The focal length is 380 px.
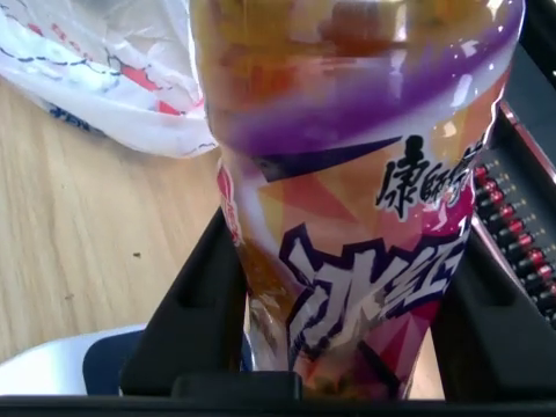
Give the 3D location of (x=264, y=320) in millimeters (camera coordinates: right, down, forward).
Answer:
(-3, 28, 95)

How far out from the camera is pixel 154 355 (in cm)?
7.0

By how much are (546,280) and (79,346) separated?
1.919 metres

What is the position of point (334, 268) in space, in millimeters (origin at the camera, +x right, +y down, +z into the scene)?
(11, 12, 75)

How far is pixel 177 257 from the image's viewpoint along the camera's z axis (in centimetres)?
32.8

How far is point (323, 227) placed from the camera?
7.1 centimetres

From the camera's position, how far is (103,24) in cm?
43.9

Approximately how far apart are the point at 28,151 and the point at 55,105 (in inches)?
1.98

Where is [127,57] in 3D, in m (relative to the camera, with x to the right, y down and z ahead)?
(-0.169, -0.172, 0.442)

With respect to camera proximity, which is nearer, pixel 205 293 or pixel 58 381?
pixel 205 293

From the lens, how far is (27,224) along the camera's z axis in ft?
0.759

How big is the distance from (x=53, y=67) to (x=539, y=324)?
31.0 cm

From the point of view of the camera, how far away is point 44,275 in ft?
0.731

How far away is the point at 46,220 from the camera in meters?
0.244

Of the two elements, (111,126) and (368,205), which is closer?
(368,205)

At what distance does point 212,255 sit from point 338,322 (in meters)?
0.035

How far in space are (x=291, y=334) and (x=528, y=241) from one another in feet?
6.415

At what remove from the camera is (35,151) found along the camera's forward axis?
265mm

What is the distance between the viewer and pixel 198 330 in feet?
0.247

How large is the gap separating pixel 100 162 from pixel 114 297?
0.117 meters

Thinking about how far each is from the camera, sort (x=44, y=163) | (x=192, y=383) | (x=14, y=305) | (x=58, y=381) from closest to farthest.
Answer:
(x=192, y=383) < (x=58, y=381) < (x=14, y=305) < (x=44, y=163)

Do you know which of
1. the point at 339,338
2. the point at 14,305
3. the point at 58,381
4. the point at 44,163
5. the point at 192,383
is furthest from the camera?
the point at 44,163

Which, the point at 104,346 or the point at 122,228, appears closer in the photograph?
the point at 104,346
